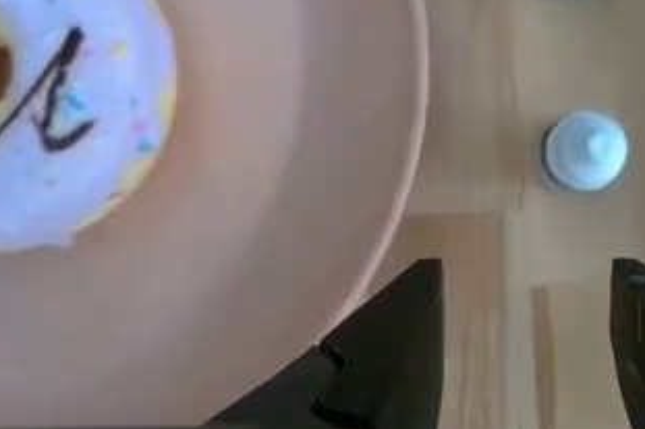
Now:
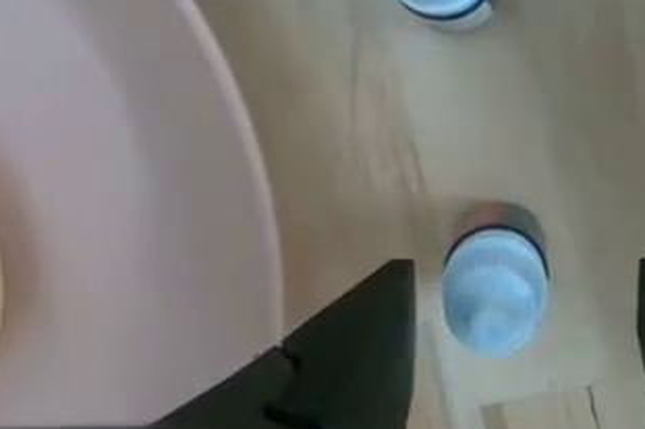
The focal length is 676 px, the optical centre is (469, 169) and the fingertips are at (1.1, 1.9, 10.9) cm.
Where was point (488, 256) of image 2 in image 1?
[571, 141]
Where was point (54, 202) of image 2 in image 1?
[228, 60]
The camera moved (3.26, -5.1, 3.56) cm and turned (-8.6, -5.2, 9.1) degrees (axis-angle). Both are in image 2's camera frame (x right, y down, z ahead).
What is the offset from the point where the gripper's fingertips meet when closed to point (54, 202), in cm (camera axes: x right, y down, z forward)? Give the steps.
In image 1: (228, 60)
Lens distortion: small
Corrected for the turn = (228, 60) rotated by (8.6, 5.2, -9.1) degrees = (267, -7)
Parallax in x = 267 - 54 = 213 px
Pixels from centre = 267 - 469 = -202 px
Depth = (focal length · move right - pixels from centre · move ahead) / parallax = (676 · 3.26 - (-202) · 3.56) / 213 = (2203.76 - (-719.12)) / 213 = 2922.88 / 213 = 13.7 cm
Right of the camera = (x - centre x) · depth / focal length = (54 - 469) · 13.7 / 676 = -8.4 cm
Down from the camera = (y - centre y) · depth / focal length = (202 - 169) · 13.7 / 676 = 0.7 cm
From the fingertips = (right, down, depth) - fingertips = (-8.4, 0.7, 13.7) - (1.1, 1.9, 10.9) = (-9.5, -1.2, 2.8) cm
Between the fingers? no
